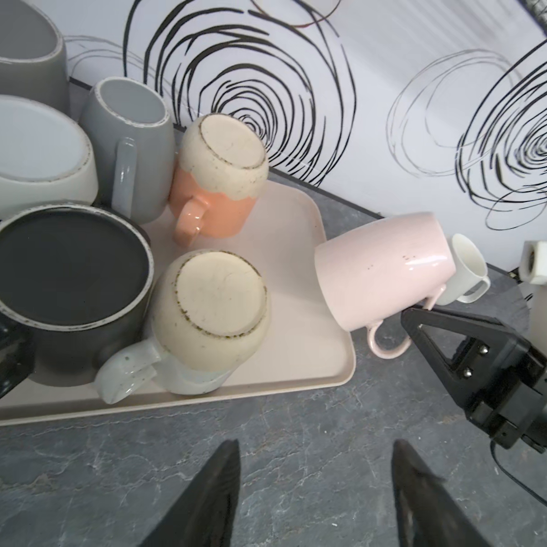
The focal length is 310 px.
Question: Measure the gap from the fingertips to the tray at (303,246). Round it.
Answer: 34cm

Question: From fingertips to the mug, what's the distance? Round it.
Answer: 16cm

